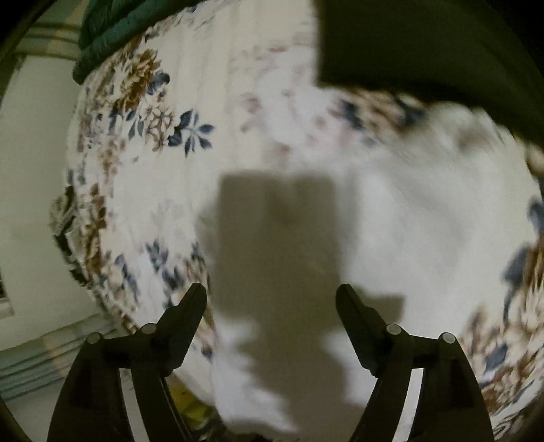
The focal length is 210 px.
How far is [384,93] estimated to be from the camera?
14.0cm

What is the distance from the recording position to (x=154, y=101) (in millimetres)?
267

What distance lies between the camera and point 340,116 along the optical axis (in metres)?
0.167

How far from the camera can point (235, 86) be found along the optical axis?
0.678 feet

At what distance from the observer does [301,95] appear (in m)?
0.179

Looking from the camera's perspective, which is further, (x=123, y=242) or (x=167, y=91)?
(x=123, y=242)

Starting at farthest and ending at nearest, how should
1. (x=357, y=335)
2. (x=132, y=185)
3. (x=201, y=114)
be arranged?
(x=132, y=185), (x=201, y=114), (x=357, y=335)

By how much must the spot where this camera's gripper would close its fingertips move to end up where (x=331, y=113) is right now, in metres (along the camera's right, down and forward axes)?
(0.057, -0.149, 0.041)

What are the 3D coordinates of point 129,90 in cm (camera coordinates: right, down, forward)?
(-31.1, -30.9, 29.9)

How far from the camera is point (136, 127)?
29.0 centimetres

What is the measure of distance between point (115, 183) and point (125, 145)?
8.4 cm

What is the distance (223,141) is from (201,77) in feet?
0.404

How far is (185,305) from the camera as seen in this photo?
0.085 metres

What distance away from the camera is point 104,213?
1.207ft

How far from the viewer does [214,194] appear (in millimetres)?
233

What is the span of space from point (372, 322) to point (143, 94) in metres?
0.465

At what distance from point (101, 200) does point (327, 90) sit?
1.668ft

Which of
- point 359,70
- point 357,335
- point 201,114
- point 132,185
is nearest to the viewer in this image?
point 357,335

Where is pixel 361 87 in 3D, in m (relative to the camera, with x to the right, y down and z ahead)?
(0.086, -0.136, 0.147)

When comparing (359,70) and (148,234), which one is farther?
(148,234)

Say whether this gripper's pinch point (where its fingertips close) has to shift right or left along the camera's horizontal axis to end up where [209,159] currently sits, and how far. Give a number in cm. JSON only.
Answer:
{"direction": "left", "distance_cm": 7.5}

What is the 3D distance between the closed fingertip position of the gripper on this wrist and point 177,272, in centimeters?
20.3

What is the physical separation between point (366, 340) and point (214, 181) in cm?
21.8

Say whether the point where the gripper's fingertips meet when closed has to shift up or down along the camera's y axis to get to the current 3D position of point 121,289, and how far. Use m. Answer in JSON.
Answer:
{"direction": "down", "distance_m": 0.102}

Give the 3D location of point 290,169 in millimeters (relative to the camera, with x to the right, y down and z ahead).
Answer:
(18, -59, 193)

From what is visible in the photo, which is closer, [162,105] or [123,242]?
[162,105]

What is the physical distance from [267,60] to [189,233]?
24.1 cm
